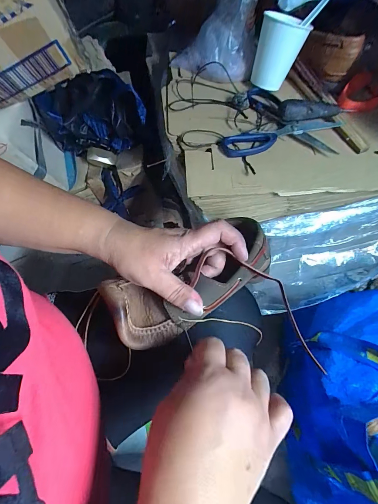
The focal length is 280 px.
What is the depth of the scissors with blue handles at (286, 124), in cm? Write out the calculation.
Edges: (226, 105), (336, 105)
Real span ≈ 16.0 cm
Span in the image = 336 - 226 = 110 px
Distance = focal length * real span / span in the image = 280 * 16.0 / 110 = 40.7 cm
